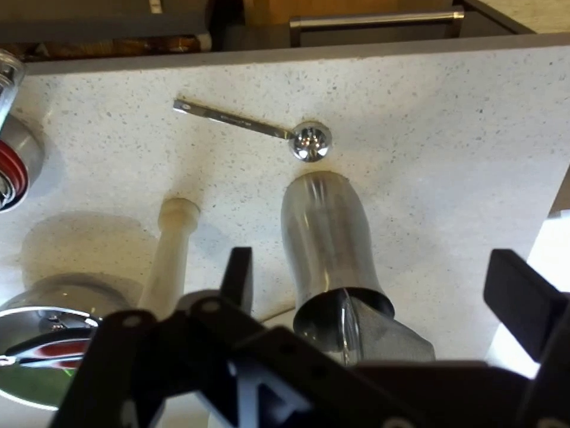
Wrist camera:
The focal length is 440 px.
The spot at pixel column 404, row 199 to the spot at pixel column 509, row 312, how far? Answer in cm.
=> ~33.9 cm
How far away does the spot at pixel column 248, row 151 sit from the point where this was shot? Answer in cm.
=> ~42.5 cm
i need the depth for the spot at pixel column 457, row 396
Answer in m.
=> ~0.086 m
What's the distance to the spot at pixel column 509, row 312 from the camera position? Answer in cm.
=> ~14.4 cm
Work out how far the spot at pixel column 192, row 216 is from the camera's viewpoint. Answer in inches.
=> ~17.4 in
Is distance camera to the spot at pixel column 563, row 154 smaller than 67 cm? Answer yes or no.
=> yes
